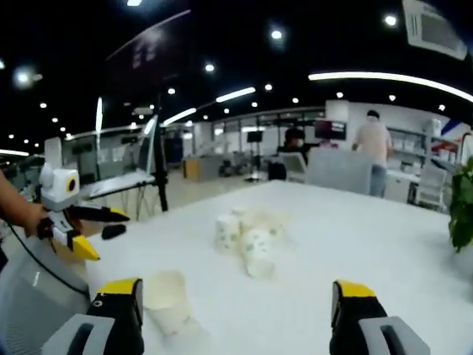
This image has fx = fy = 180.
Q1. Before I pick it up, is the white paper cup at 257,241 wider than 0.08 m? (yes/no)
A1. No.

Q2. Say the depth of the white paper cup at 257,241. Answer in a sentence.
A2. From the viewpoint of this photo, the white paper cup at 257,241 is 0.35 m away.

